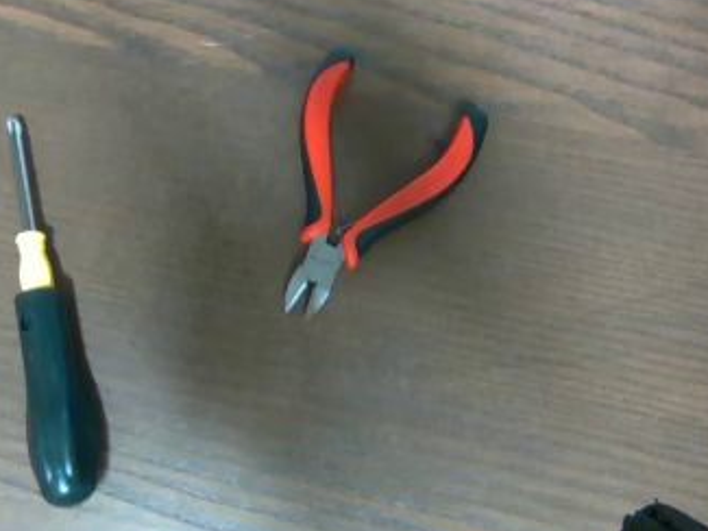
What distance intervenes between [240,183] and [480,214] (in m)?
0.096

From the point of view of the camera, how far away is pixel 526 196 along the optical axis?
293 millimetres

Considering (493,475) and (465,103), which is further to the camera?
(465,103)

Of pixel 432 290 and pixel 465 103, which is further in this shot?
pixel 465 103

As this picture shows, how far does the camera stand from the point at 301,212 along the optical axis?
280 millimetres

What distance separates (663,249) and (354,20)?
0.156 metres

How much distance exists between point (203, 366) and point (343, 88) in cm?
12.4

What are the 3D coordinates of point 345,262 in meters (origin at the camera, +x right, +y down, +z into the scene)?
(-0.004, -0.001, 0.276)

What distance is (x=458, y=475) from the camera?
0.861ft

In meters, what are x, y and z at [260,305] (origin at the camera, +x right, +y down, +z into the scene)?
(-0.036, 0.016, 0.269)

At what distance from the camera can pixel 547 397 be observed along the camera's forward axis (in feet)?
0.898

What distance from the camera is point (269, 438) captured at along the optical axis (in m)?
0.257

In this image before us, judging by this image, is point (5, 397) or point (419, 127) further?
point (419, 127)

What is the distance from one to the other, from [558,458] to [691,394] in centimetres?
5.8

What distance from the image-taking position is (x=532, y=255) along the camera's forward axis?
0.942 feet

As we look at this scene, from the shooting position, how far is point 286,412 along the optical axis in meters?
0.261

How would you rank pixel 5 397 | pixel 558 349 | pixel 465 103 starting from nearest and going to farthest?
pixel 5 397
pixel 558 349
pixel 465 103

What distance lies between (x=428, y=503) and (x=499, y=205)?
0.119m

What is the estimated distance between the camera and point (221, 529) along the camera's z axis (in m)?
0.248

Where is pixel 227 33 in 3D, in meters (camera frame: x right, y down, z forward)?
(-0.054, -0.097, 0.296)

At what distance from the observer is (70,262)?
264 mm

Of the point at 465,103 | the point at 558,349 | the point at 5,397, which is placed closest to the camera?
the point at 5,397

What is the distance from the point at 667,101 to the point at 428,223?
116mm
